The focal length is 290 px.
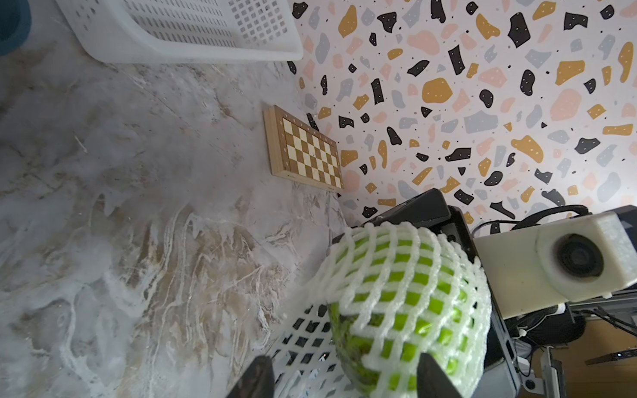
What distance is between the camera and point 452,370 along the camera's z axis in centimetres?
10.2

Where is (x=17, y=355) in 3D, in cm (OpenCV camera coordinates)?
(-21.5, 10.6, 23.0)

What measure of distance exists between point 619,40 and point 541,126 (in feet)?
0.603

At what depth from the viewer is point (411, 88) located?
66.4 cm

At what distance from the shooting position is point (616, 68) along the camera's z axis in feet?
1.692

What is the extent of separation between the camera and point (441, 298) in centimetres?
10.4

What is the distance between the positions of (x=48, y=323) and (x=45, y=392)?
4.7cm

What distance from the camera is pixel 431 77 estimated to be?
0.642 meters

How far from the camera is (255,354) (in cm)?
40.4

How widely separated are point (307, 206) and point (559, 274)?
50.1cm

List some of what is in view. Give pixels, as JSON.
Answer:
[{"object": "net", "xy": [390, 258]}]

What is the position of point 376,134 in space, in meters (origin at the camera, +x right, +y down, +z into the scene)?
(0.150, -0.150, 0.722)

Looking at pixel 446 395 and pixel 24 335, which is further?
pixel 24 335

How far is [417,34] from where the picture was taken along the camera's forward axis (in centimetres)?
62.9

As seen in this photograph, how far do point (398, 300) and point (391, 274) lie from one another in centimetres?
1.0

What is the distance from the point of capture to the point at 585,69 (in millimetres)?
534

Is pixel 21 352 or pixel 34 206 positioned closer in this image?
pixel 21 352

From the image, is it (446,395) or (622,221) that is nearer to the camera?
(446,395)
